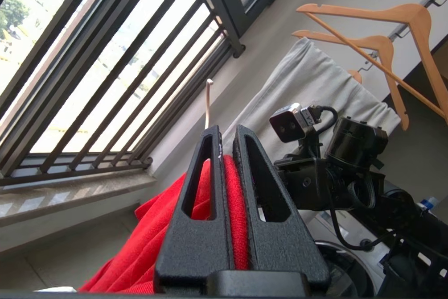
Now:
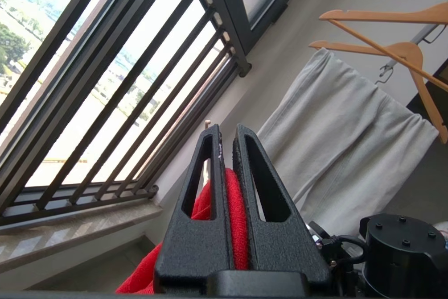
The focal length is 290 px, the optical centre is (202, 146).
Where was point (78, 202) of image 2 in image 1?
[77, 169]
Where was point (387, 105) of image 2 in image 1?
[357, 94]
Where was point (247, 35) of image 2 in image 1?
[241, 18]
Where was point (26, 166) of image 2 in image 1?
[31, 133]
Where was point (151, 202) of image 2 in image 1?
[145, 172]
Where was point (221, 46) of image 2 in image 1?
[216, 27]
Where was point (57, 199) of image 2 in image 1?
[58, 165]
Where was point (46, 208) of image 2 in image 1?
[48, 172]
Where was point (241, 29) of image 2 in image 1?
[234, 12]
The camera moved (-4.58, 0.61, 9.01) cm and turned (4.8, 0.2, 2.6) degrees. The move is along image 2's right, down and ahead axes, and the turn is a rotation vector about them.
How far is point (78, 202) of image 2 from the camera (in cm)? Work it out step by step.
In image 1: (77, 169)
Lens distortion: small
With the camera's turn undone = (77, 169) rotated by (-4.8, -0.2, -2.6) degrees = (76, 199)
Shift in y = 199 - 202 = -3 px, too small to triangulate
Estimated depth ≈ 94.3 cm
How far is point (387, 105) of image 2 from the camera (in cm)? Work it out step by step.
In image 1: (357, 94)
Lens distortion: small
With the camera's turn undone = (357, 94) rotated by (-4.8, -0.2, -2.6) degrees = (352, 112)
Shift in x = 352 - 387 = -35 px
Pixels from centre = 352 - 202 = 150 px
Depth = (focal length * move right - pixels from centre * move ahead) / shift = (290 * (-4.58) - 150 * 9.01) / (-35) = (-1328.2 - 1351.5) / (-35) = -2679.7 / (-35) = 76.6 cm
